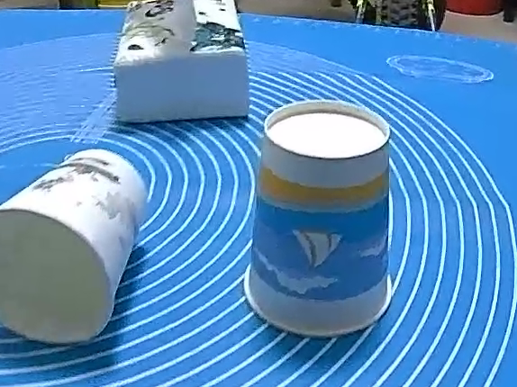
Could you tell me the width of the blue sailboat paper cup at (321, 223), in centimetres?

5.7

Say the depth of the blue sailboat paper cup at (321, 223). (in centimetres)

26.5

nearer the camera? the white cup at (58, 246) or the white tissue box

white cup

Tell me how far it is between the white tissue box at (181, 61) and the white cup at (58, 246). (in centimetres)

20.8

So how long's the blue sailboat paper cup at (321, 223), in centimetres?

10.1

